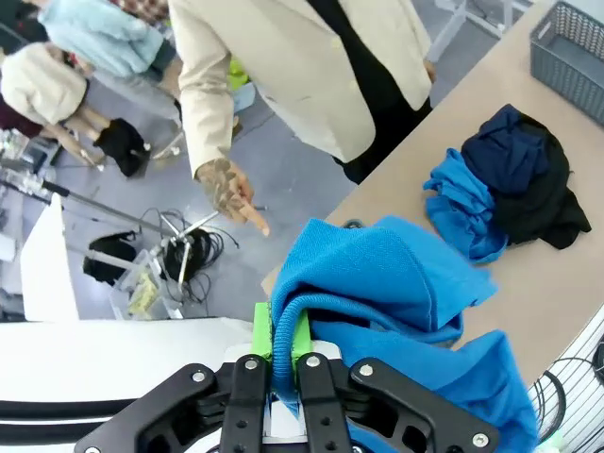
Q1. the camera and the surface at <47, 265> more than 3 ft apart?
A1. yes

Q2. how far away is the surface at <79, 22> from the camera in this shot
(Unit: feet) No need to be exact.
A2. 4 ft

Q3. Which is the more faraway one, the surface at <517, 180> or the surface at <190, 266>?
A3. the surface at <190, 266>

Q4. Which is at less depth: the surface at <63, 138> or the surface at <327, 92>?
A4. the surface at <327, 92>

